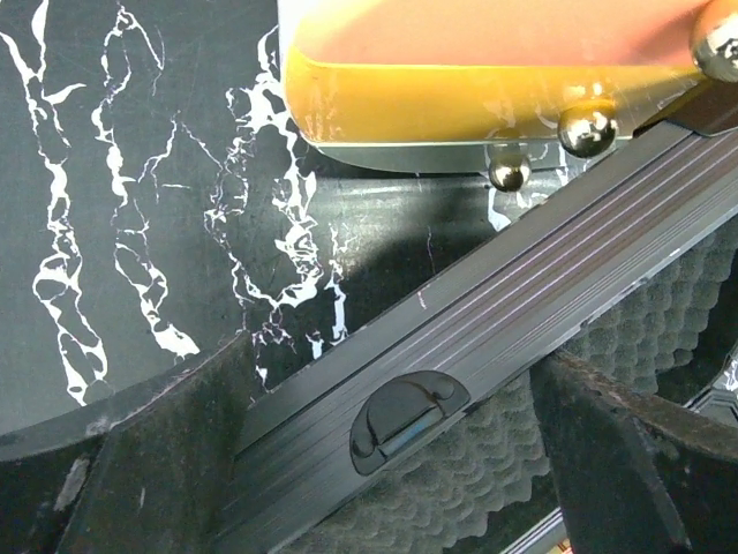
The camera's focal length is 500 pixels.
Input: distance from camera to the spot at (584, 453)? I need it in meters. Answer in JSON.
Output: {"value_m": 0.099}
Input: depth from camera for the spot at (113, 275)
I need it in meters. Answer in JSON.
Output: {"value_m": 0.305}
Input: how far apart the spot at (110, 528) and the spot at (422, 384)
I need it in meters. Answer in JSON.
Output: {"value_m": 0.074}
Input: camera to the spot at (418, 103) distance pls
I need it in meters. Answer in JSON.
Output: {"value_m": 0.167}
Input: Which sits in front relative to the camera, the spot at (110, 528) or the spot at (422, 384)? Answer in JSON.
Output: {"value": "spot at (110, 528)"}
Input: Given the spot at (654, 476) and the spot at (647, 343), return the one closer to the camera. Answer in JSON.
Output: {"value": "spot at (654, 476)"}
